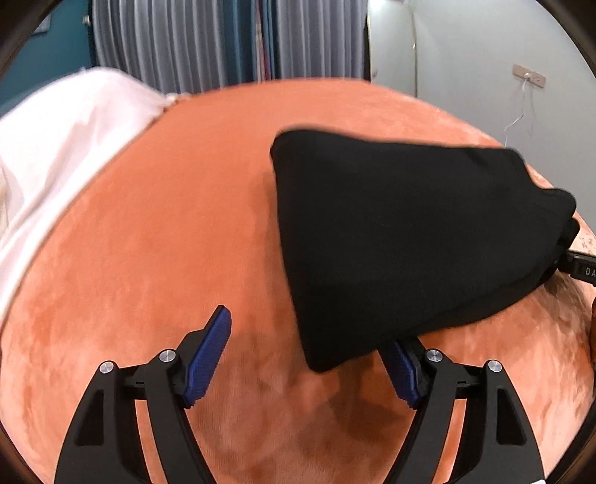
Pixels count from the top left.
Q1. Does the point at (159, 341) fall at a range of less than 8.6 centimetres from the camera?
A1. No.

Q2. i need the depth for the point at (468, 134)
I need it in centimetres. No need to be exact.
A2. Roughly 42 centimetres.

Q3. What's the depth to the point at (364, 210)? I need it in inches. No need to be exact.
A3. Roughly 5 inches.

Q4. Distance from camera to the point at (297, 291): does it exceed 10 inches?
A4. No.

